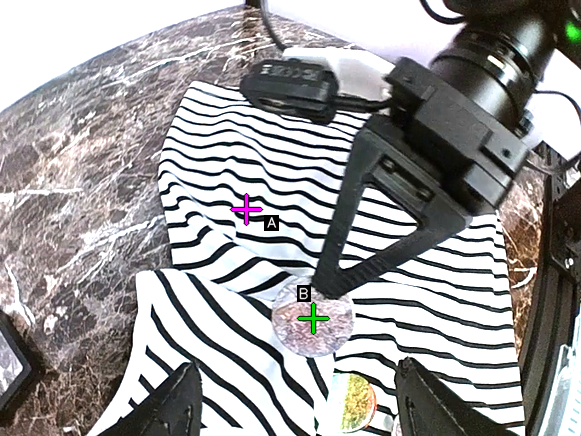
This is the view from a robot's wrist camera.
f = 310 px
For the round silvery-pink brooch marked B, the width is 4cm.
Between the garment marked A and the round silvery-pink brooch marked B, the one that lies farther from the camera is the garment.
